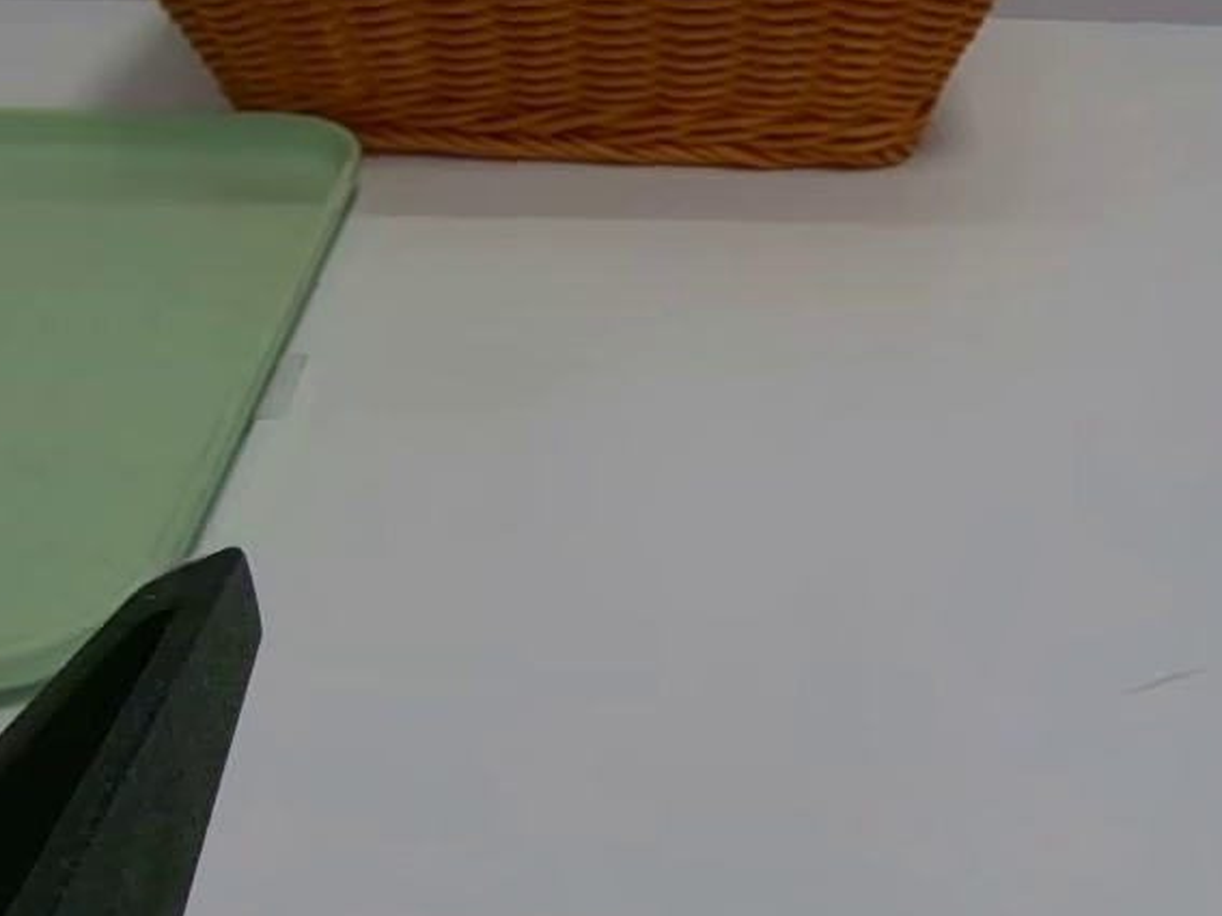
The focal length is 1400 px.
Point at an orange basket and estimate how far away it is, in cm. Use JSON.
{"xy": [488, 11], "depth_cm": 41.2}
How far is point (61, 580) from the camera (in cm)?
28.4
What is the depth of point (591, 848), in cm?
23.7
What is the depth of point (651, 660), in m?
0.273
